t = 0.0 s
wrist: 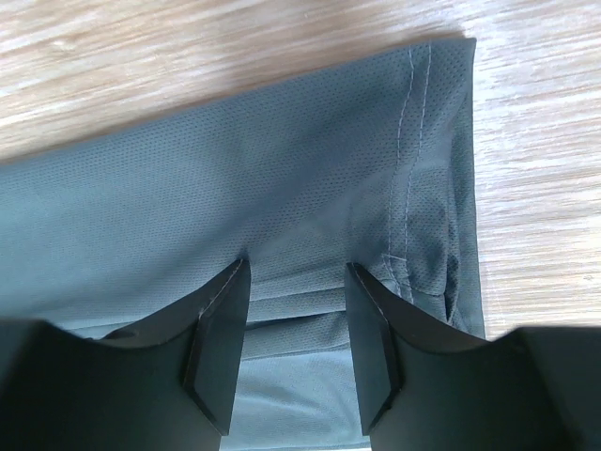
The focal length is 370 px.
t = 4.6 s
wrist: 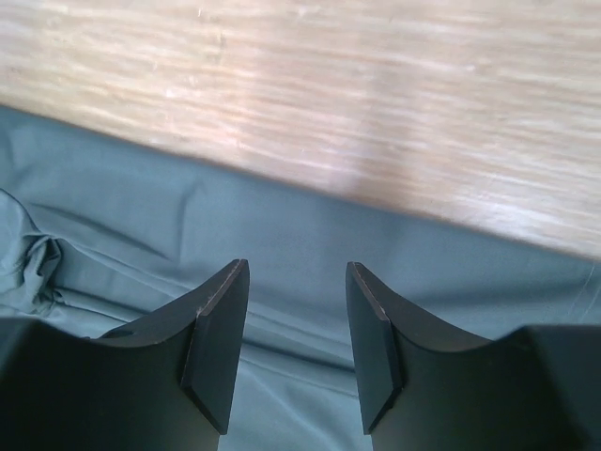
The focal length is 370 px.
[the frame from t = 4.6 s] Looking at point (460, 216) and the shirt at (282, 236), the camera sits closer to point (460, 216).
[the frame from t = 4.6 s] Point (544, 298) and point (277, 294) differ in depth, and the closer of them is point (544, 298).
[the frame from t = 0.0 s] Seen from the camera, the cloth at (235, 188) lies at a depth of 145 millimetres.
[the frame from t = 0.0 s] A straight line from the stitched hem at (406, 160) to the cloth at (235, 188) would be 65 millimetres long.
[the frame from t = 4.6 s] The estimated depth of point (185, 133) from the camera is 256 millimetres.
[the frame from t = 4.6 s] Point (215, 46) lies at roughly 238 millimetres from the camera.
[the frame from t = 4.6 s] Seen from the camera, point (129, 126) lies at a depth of 269 millimetres.
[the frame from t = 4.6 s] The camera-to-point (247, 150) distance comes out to 244 millimetres.
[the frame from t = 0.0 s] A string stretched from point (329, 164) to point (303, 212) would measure 22 millimetres.
